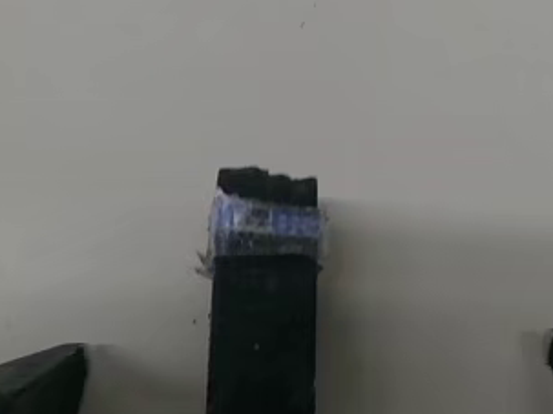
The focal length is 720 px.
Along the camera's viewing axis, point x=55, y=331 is 10.7cm out.
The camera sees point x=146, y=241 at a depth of 11.1cm.
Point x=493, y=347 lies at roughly 10.9cm from the camera.
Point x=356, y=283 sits 11.1cm from the camera.
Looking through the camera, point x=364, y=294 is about 11.0cm away.
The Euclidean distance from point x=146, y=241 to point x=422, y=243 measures 4.3cm.
